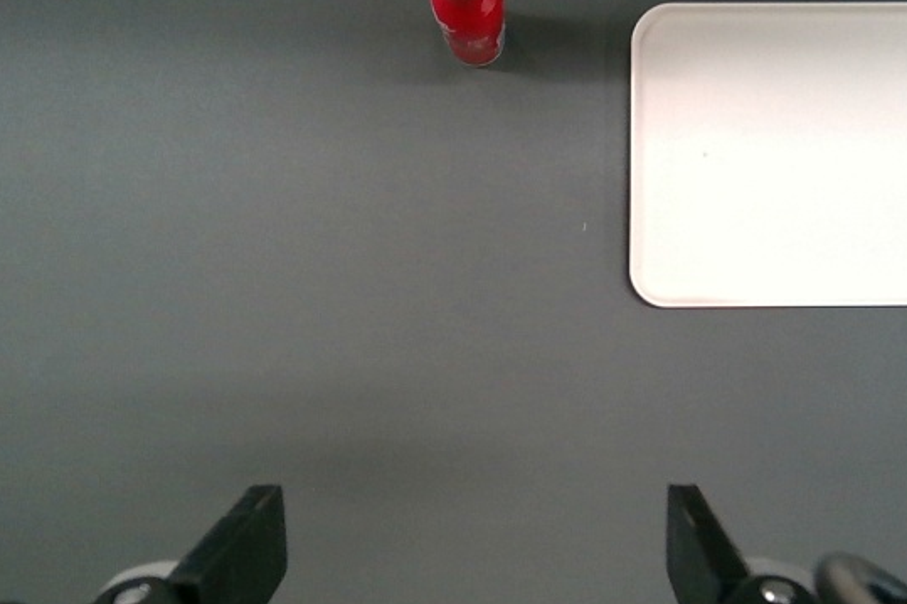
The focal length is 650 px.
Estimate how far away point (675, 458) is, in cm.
59.7
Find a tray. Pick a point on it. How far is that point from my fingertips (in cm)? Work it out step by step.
Where the fingertips would meet: pixel (468, 496), depth ~ 15.5 cm
Tray: pixel (835, 153), depth ~ 57.4 cm
Forward = object depth - fingertip depth = 57.4 - 15.5 = 41.9 cm
Right of the fingertips ~ 30.0 cm
Down from the fingertips ~ -16.0 cm
Straight-line distance = sqrt(forward**2 + right**2 + down**2) = sqrt(41.9**2 + 30.0**2 + (-16.0)**2) = 54.0 cm
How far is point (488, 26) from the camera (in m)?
0.46
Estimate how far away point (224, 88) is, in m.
0.57
